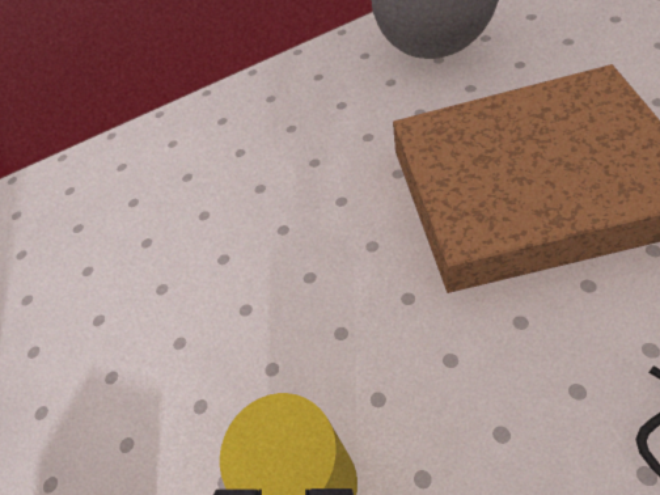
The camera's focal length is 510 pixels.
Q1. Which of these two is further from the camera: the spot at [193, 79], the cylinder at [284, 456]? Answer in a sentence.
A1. I think the spot at [193, 79].

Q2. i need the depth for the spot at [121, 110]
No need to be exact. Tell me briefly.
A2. 192 centimetres or so.

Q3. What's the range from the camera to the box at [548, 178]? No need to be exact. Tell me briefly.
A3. Maybe 20 centimetres.

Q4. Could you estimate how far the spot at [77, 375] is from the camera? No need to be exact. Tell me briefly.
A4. Around 21 centimetres.

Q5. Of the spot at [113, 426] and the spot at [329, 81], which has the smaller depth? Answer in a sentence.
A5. It looks like the spot at [113, 426] is nearer.

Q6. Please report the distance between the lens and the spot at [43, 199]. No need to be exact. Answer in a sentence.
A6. The depth is 28 centimetres.

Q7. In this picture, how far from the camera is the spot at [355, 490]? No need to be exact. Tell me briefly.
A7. Close to 17 centimetres.

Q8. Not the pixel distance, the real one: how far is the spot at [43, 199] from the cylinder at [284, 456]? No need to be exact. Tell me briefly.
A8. About 22 centimetres.

